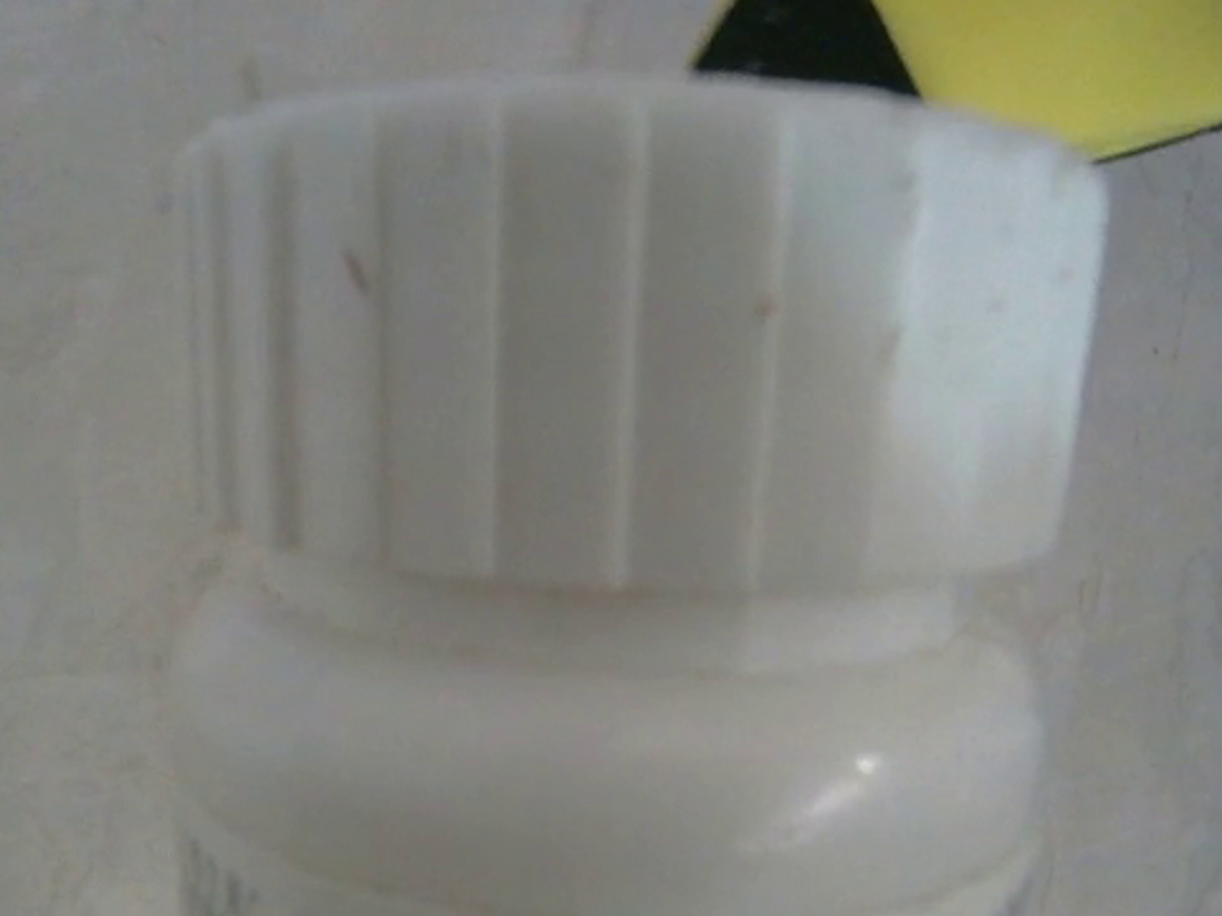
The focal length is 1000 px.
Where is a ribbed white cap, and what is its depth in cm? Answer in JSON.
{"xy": [585, 335], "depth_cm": 4.6}
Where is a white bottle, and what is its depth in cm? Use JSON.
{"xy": [608, 760], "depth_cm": 4.7}
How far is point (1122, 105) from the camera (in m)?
0.100
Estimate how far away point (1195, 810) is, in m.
0.321
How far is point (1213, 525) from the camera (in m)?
0.369
